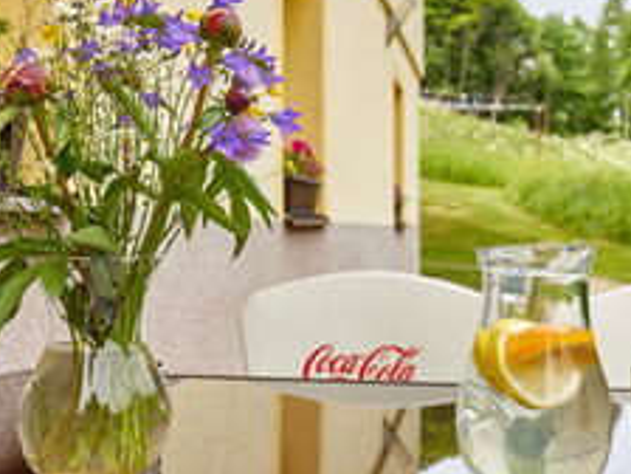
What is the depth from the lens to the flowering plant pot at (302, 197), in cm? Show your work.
Edges: (302, 176), (302, 219)
True span parallel to the image plane ~ 15.7 cm
Apparent span = 219 - 176 = 43 px
Focal length ~ 900 px
Depth = focal length * true span / apparent span = 900 * 15.7 / 43 = 328.6 cm
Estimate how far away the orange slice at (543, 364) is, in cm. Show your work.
Edges: (472, 362), (599, 362)
True span parallel to the image plane ~ 8.6 cm
Apparent span = 599 - 472 = 127 px
Depth = focal length * true span / apparent span = 900 * 8.6 / 127 = 60.9 cm
